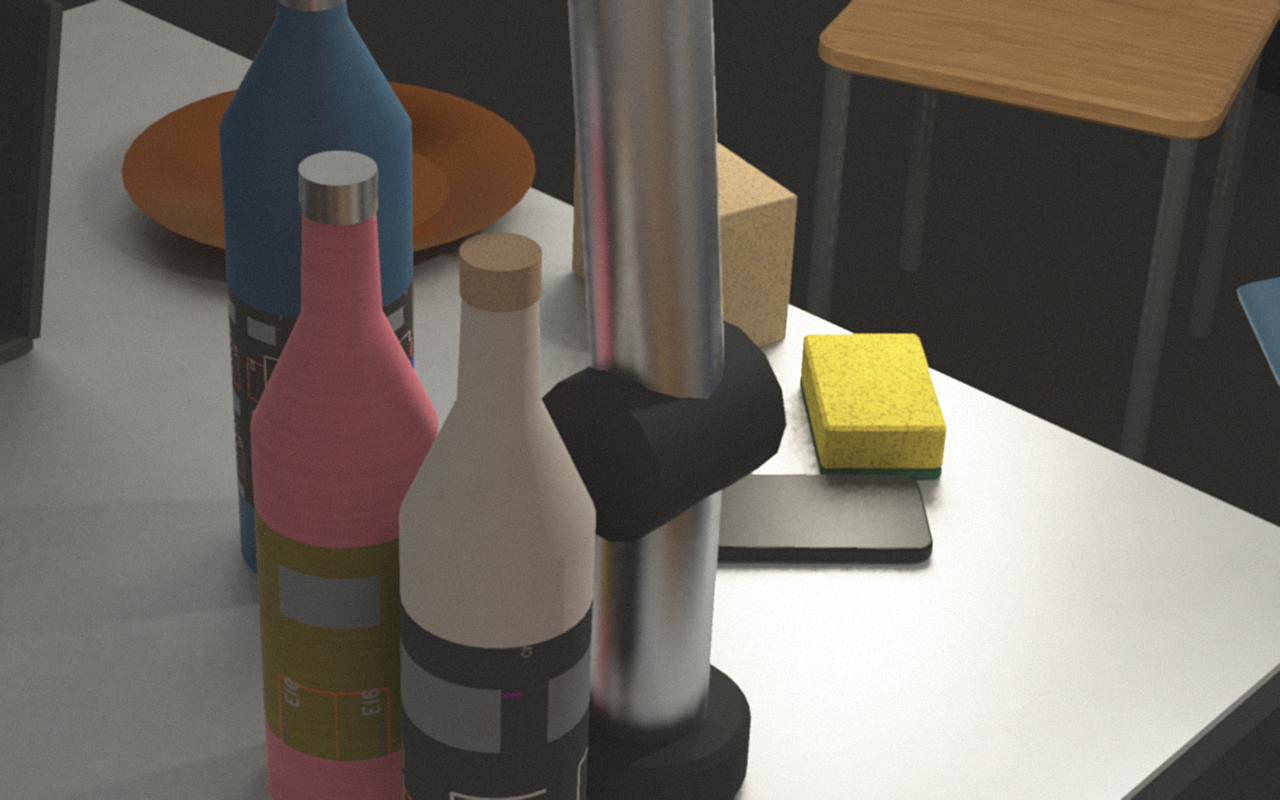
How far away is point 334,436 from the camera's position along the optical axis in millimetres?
991

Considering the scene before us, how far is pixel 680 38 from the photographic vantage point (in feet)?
3.091

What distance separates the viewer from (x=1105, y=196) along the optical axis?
3.451 m

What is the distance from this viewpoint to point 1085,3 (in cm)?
283.0

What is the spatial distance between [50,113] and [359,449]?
1.525ft

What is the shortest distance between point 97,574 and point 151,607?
0.040m

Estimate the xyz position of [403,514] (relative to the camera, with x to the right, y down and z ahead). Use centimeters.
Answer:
(-9.1, 4.4, 96.4)

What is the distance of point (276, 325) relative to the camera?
1.163m

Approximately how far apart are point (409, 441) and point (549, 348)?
1.482 ft

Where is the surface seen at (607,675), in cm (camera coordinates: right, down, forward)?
(-1.4, 11.9, 108.4)

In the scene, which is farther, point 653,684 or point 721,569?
point 721,569

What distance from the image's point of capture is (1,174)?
140.1 centimetres

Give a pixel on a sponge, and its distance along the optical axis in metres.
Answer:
[872, 405], 1.348 metres

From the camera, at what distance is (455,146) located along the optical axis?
1652 mm

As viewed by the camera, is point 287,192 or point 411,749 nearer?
point 411,749

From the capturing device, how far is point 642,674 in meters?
1.075

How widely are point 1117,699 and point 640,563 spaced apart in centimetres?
27.9

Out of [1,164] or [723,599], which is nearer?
[723,599]
